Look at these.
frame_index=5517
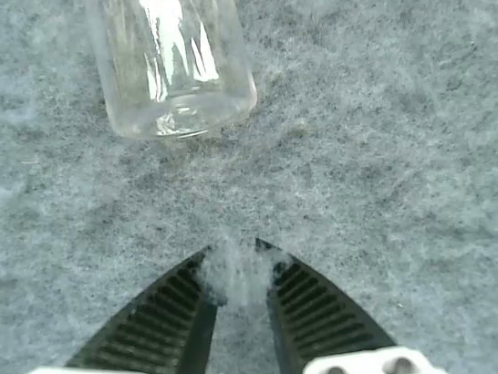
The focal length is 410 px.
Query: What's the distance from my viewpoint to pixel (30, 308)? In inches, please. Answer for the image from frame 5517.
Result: I'd say 5.4 inches.
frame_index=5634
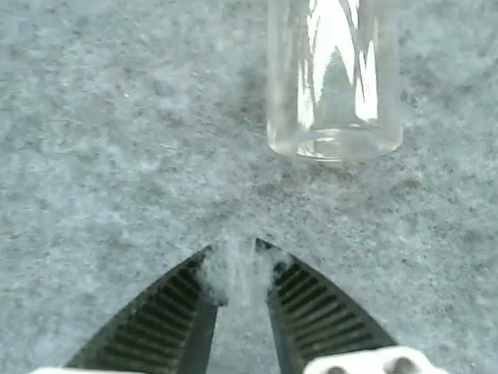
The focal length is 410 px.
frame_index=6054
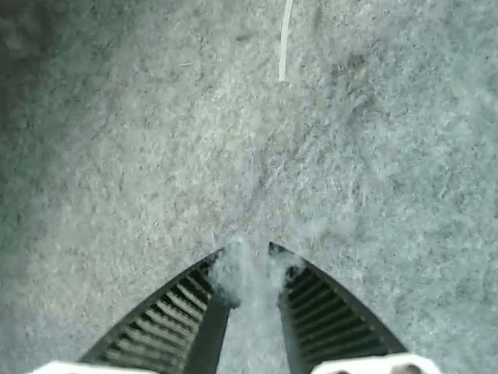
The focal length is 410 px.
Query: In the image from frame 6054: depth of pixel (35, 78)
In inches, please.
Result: Approximately 11.9 inches.
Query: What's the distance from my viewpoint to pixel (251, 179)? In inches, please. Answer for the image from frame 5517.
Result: I'd say 5.3 inches.
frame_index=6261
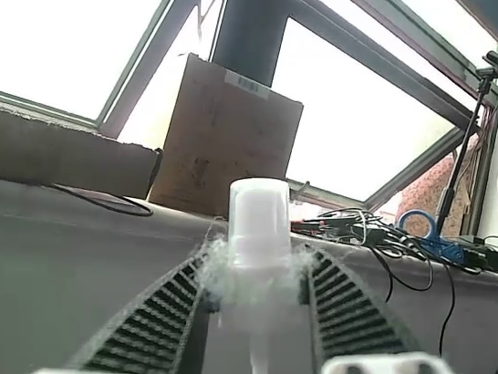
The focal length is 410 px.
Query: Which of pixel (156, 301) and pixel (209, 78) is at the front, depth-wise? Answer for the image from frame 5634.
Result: Pixel (156, 301), it seems.
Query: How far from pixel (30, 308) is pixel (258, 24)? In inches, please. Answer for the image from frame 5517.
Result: Estimated: 4.8 inches.
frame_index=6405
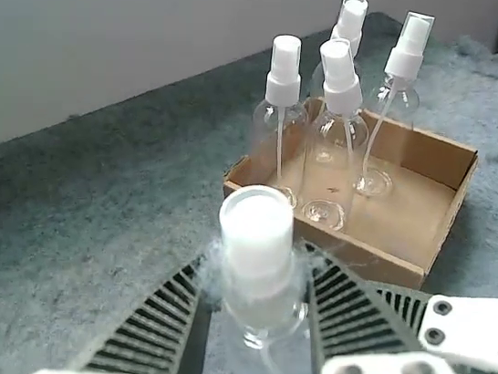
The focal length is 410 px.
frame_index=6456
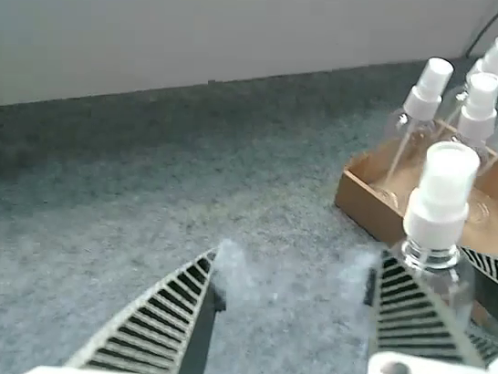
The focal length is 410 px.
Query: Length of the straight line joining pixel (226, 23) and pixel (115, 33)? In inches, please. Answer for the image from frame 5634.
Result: It comes to 1.7 inches.
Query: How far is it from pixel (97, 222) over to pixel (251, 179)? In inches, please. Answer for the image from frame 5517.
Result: I get 2.1 inches.
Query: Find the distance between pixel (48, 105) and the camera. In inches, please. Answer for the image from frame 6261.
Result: I'd say 29.5 inches.
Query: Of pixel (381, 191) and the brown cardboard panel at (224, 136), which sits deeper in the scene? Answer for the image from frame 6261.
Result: Farther: pixel (381, 191)
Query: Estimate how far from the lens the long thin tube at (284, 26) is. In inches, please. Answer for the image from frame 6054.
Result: It's 8.7 inches away.
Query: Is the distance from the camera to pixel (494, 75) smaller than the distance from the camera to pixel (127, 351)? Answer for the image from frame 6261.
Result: no
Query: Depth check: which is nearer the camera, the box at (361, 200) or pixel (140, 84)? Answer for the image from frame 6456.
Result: The box at (361, 200) is closer to the camera.
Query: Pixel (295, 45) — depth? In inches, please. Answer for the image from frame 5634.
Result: Somewhere near 5.9 inches.
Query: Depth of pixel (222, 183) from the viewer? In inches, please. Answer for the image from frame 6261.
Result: About 19.7 inches.
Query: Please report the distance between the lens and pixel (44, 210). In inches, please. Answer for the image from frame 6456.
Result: I'd estimate 13.5 inches.
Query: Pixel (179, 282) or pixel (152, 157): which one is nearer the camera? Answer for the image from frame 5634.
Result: I'd say pixel (179, 282).
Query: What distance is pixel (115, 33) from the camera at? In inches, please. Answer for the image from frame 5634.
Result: I'd say 6.5 inches.
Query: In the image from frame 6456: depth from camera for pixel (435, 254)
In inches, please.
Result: Estimated at 6.5 inches.
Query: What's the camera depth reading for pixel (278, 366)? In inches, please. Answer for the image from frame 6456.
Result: Pixel (278, 366) sits about 10.5 inches away.
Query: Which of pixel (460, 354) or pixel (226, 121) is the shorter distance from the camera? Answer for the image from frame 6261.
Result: Pixel (226, 121) is nearer the lens.
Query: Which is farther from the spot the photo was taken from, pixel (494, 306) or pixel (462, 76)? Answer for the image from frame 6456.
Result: The farther one is pixel (462, 76).
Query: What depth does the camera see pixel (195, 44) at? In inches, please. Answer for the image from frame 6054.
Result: It's 9.6 inches away.
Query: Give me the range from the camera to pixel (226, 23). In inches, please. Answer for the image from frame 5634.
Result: 6.3 inches from the camera.
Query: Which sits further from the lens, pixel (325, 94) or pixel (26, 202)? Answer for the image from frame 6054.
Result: Looks like pixel (26, 202).
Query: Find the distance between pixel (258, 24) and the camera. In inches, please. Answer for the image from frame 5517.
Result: 5.5 inches from the camera.
